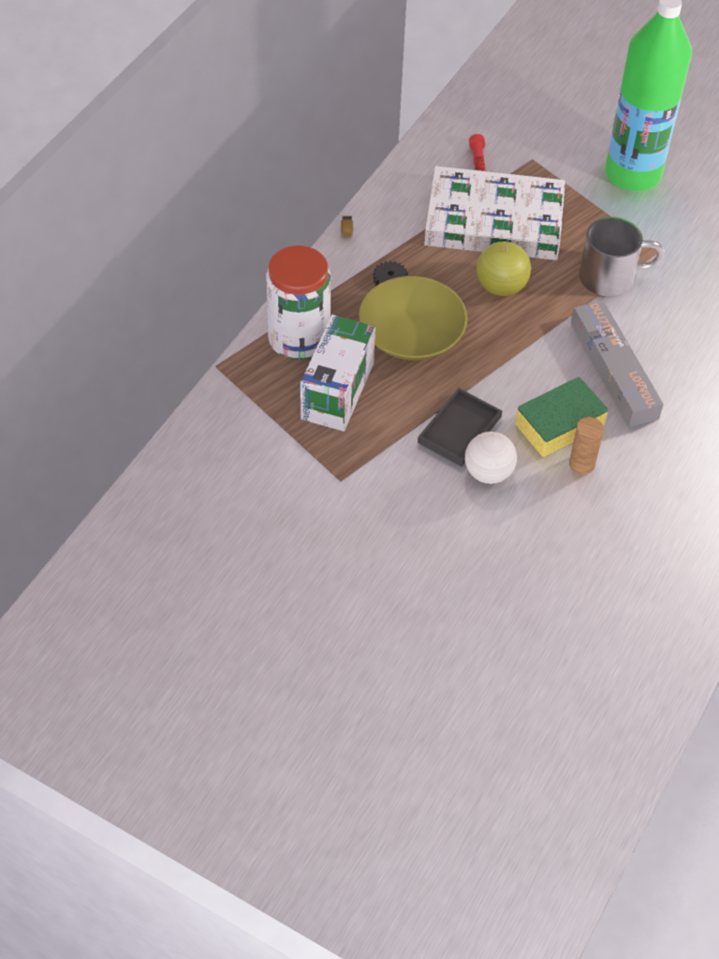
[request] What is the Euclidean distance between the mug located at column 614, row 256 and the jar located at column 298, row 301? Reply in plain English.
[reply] Somewhere around 0.46 m.
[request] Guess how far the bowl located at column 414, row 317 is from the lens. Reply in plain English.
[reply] It's about 2.21 m away.
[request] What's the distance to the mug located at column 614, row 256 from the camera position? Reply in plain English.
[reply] Somewhere near 2.18 m.
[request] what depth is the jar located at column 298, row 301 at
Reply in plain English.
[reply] About 2.06 m from the camera.
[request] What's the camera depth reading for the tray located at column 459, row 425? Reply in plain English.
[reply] Close to 2.10 m.
